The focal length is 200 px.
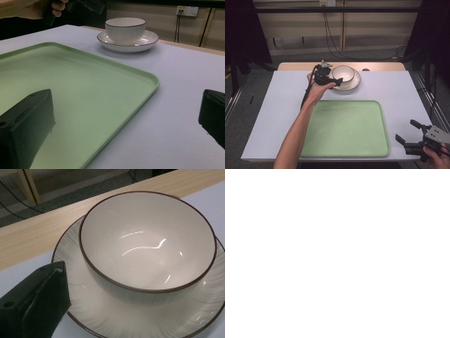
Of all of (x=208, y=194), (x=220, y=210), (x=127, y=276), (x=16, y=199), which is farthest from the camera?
(x=16, y=199)

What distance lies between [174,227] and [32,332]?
0.567ft

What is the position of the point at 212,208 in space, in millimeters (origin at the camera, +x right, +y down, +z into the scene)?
(155, -70, 299)

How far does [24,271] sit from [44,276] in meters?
0.177

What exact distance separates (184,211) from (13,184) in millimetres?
1347

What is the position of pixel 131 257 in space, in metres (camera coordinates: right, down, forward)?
(0.023, 0.004, 0.235)

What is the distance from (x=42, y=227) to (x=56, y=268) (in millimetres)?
252

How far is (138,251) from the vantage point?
0.235 meters

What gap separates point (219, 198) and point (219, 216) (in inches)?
1.84

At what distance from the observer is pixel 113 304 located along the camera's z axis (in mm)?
201

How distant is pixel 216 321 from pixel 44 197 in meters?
1.527

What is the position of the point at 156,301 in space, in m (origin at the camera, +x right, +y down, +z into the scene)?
(0.032, 0.035, 0.145)

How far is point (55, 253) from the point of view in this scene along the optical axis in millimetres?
213

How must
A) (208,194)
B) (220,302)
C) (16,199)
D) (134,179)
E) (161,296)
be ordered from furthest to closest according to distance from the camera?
(134,179) > (16,199) > (208,194) > (220,302) > (161,296)

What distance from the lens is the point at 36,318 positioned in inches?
2.73

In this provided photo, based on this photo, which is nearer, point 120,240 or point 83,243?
point 83,243

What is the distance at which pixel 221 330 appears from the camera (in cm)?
18.2

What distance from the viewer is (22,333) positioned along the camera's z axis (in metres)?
0.062

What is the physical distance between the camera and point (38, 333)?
70mm

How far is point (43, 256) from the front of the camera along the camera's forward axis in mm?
252

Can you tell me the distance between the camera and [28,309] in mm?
65

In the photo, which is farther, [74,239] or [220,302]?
[74,239]

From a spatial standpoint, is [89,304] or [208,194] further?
[208,194]
